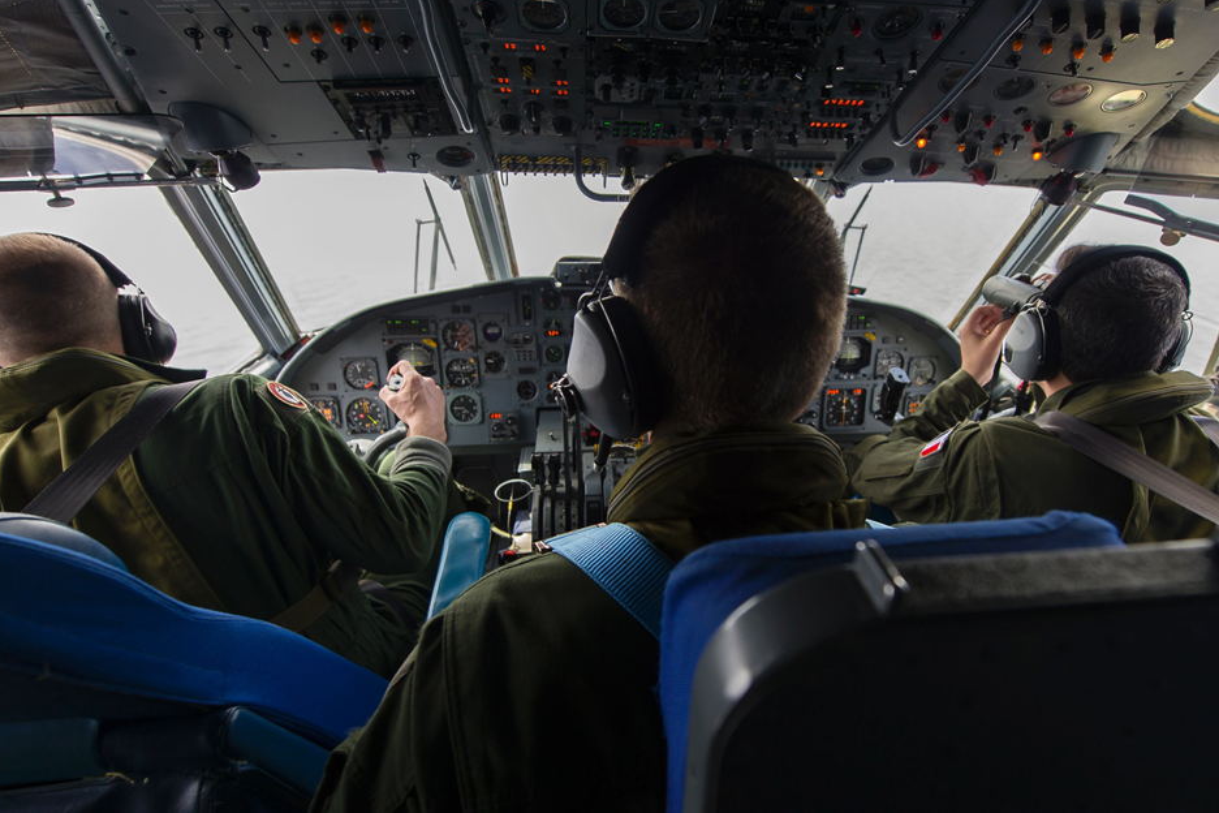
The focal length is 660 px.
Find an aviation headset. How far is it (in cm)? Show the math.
Location: (617, 327)
Edges: (591, 424), (692, 158)
Size in the image = sqrt((692 - 591)^2 + (424 - 158)^2) = 285 px
True size: about 21.8 cm
Depth = focal length * true size / size in the image = 660 * 21.8 / 285 = 50.5 cm
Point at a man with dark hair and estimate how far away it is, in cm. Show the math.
Location: (692, 487)
Edges: (457, 807), (823, 206)
Size in the image = sqrt((823 - 457)^2 + (807 - 206)^2) = 704 px
True size: about 46.9 cm
Depth = focal length * true size / size in the image = 660 * 46.9 / 704 = 44.0 cm
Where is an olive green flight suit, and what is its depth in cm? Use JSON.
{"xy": [1041, 461], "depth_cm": 85.7}
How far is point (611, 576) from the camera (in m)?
0.413
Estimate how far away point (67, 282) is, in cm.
76.2
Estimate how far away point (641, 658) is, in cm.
40.0
